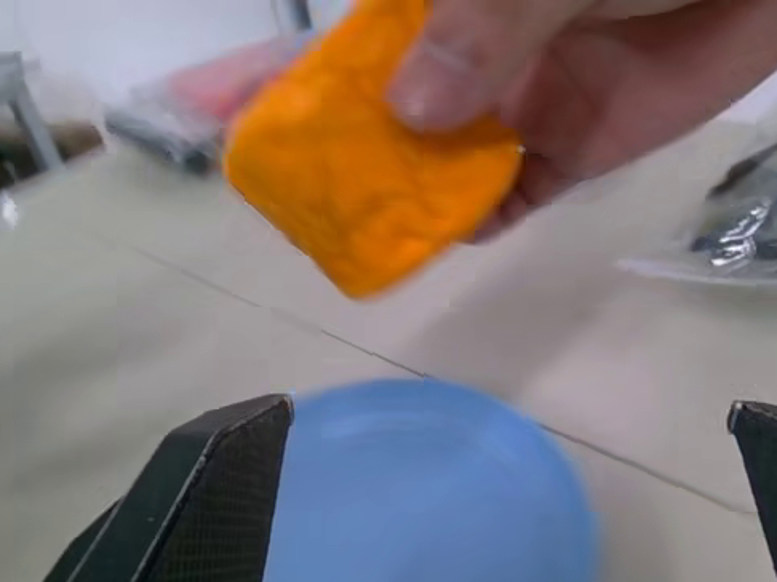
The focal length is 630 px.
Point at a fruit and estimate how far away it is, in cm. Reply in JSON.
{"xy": [370, 159], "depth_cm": 14.9}
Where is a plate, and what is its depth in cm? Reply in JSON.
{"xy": [406, 574], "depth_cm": 29.2}
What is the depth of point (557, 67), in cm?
16.8
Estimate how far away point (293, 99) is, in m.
0.144
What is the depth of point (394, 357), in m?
0.423
